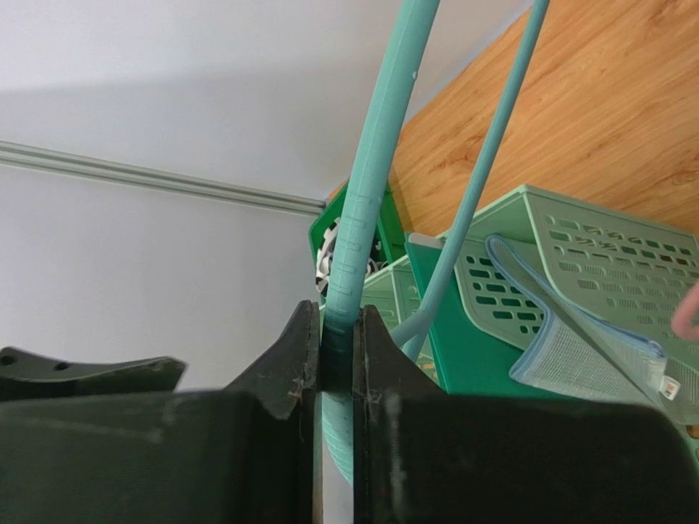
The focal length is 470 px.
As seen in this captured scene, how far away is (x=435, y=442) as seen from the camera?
37 mm

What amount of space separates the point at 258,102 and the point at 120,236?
384mm

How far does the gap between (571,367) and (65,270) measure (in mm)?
841

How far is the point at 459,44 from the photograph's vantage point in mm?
754

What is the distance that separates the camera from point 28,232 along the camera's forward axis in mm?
831

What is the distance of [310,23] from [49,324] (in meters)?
0.66

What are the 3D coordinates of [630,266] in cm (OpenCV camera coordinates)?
(23.0, 0.3, 38.5)

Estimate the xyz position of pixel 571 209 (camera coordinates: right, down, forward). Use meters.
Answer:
(0.172, -0.041, 0.366)

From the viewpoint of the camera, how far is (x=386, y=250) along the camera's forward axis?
0.84 meters

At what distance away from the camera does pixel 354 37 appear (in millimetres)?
720

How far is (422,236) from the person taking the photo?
0.39 m

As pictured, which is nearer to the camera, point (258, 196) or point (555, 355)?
point (555, 355)

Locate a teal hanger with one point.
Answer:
(384,142)

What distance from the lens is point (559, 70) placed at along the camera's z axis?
63.8 cm

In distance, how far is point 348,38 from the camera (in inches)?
28.42

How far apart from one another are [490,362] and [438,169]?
1.713ft

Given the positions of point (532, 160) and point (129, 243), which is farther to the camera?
point (129, 243)

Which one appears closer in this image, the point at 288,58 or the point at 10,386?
the point at 10,386
